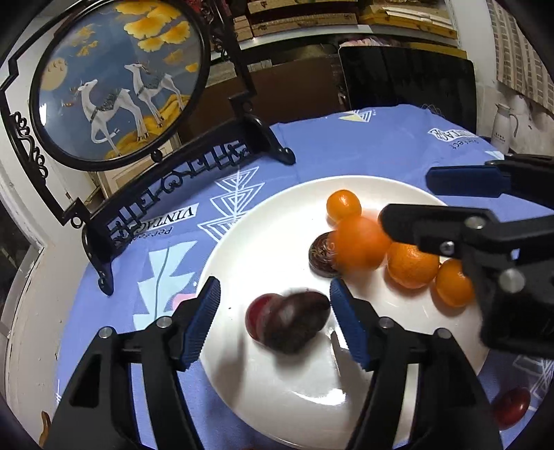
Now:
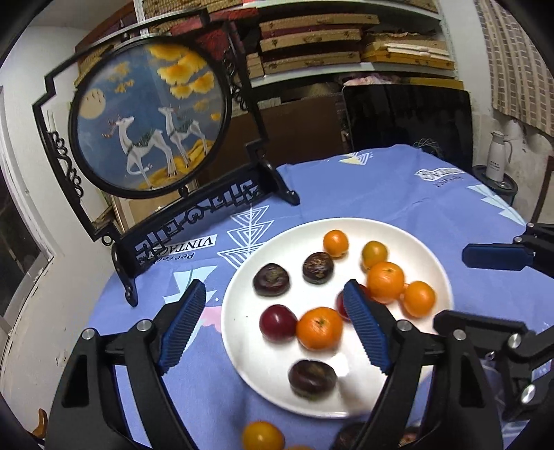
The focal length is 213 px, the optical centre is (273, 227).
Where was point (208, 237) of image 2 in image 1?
[188, 207]
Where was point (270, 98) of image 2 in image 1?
[261, 60]
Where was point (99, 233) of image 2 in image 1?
[67, 216]
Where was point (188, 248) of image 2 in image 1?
[166, 222]
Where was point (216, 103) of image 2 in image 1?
[192, 52]
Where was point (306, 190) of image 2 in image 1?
[303, 147]
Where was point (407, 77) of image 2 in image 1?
[407, 41]
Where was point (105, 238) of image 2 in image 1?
[74, 220]
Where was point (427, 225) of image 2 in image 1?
hidden
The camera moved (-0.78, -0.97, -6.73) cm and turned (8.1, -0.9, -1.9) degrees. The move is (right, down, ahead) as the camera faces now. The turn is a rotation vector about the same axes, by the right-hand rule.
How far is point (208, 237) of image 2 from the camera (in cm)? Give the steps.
In image 1: (188, 207)
Lens distortion: too large to triangulate
Depth ≈ 41.1 cm
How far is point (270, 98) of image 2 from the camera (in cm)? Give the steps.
In image 1: (261, 60)
Lens distortion: too large to triangulate
Depth ≈ 99.5 cm
